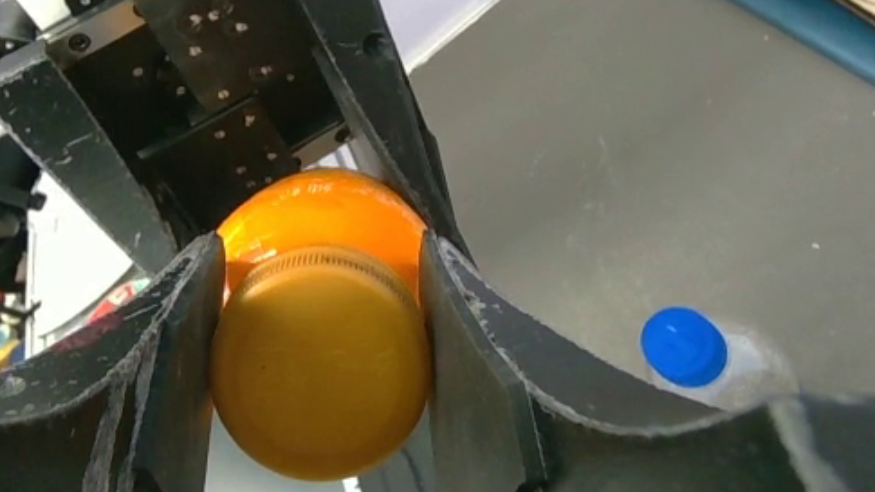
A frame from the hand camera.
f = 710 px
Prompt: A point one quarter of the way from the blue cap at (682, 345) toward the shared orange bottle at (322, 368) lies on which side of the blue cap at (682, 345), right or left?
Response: left

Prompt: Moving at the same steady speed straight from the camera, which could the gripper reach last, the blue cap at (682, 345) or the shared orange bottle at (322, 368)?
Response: the blue cap

